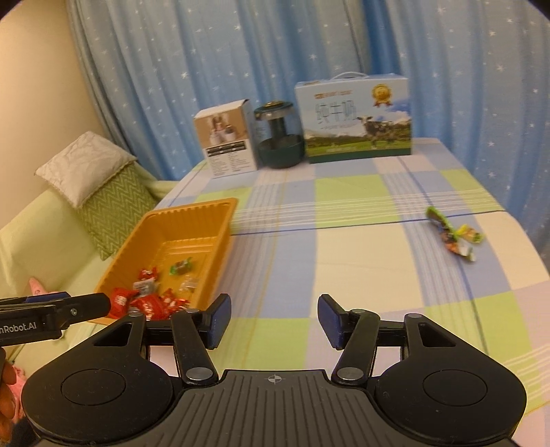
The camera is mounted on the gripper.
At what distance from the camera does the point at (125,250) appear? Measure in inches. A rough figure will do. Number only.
16

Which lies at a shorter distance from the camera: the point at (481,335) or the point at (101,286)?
point at (481,335)

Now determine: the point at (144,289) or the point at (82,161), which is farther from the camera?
point at (82,161)

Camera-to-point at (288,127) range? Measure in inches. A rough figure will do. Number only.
24

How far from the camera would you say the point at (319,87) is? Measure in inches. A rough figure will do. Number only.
20

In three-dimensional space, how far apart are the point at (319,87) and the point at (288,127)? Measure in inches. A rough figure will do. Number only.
5

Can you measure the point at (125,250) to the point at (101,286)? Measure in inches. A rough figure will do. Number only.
4

